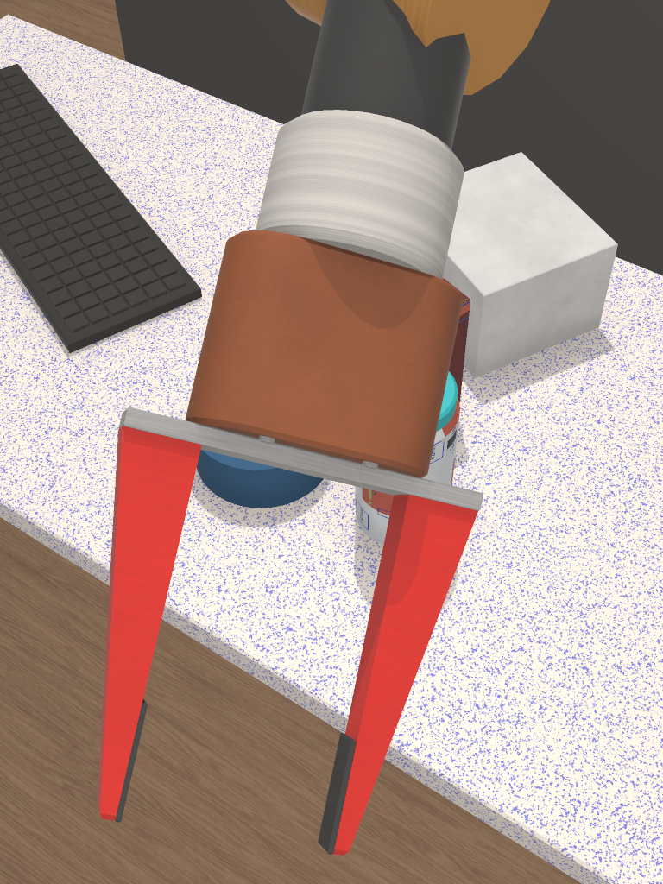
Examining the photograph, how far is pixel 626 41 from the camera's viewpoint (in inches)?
43.78

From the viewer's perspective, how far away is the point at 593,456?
0.904m

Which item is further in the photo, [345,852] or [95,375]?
[95,375]

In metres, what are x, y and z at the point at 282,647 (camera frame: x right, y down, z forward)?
(-0.034, 0.145, 0.800)

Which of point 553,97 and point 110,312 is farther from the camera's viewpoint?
point 553,97

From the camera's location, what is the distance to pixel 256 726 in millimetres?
1411

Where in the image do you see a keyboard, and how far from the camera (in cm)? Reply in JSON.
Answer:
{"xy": [76, 227], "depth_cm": 106.9}

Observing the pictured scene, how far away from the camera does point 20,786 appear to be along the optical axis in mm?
1367

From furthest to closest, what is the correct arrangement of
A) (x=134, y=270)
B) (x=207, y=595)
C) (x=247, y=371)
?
1. (x=134, y=270)
2. (x=207, y=595)
3. (x=247, y=371)

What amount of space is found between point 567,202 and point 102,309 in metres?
0.412

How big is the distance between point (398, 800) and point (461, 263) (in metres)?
0.719

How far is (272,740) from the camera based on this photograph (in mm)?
1399

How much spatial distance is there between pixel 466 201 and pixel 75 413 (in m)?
0.374

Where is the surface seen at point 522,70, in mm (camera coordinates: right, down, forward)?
(203, -395, 1204)

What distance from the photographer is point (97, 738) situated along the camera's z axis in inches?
55.30

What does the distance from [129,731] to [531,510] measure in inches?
22.52

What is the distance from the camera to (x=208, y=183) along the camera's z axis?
3.723 feet

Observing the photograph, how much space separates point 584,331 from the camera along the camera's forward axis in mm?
988
